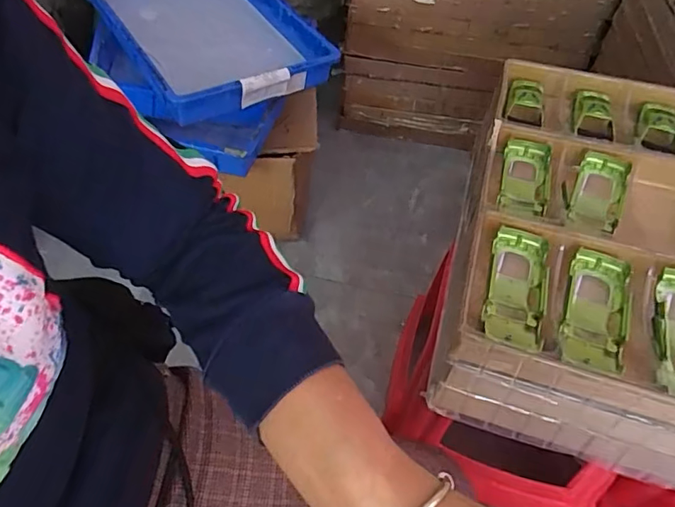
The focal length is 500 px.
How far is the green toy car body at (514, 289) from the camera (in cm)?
49.2
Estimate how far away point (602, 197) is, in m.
0.560
